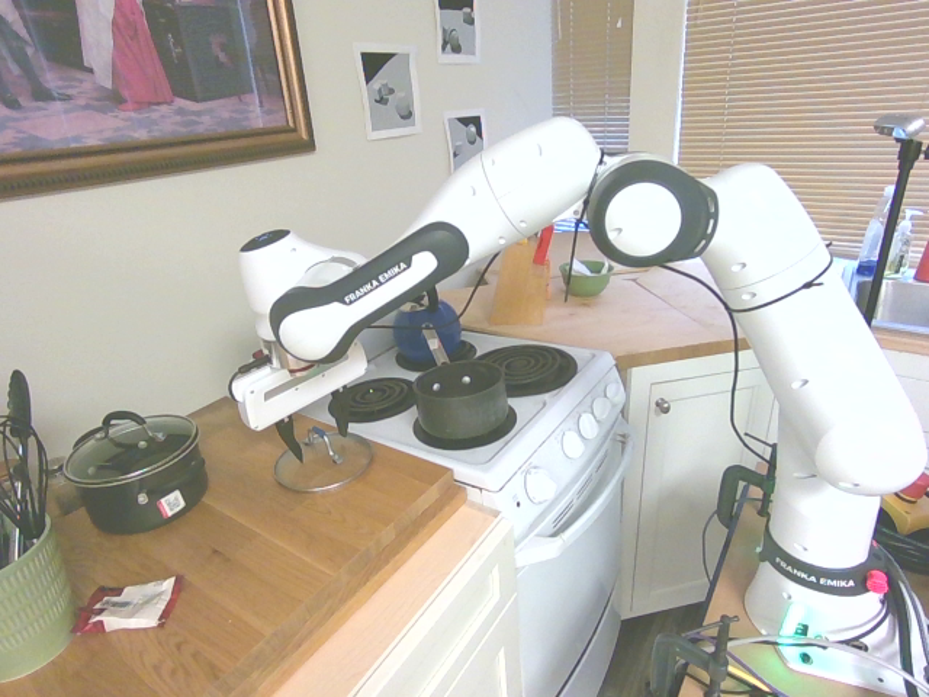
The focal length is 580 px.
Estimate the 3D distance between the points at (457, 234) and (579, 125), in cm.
16.9
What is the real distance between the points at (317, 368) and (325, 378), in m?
0.02
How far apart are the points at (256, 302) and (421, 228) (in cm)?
26.7
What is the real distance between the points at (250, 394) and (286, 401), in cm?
5.8
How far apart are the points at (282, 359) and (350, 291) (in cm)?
20.9
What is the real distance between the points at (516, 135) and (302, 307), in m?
0.30
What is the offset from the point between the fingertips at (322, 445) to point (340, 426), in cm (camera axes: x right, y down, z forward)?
2.4, -2.8, 1.7
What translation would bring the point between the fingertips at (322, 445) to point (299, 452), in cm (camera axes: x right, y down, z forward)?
-2.6, 0.4, -4.0
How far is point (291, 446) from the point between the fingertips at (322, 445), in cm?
6.5
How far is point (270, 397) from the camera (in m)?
0.81
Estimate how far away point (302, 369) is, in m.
0.81
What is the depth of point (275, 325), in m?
0.67
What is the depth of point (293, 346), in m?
0.67
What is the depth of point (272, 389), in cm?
80.7
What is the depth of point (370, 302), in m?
0.65
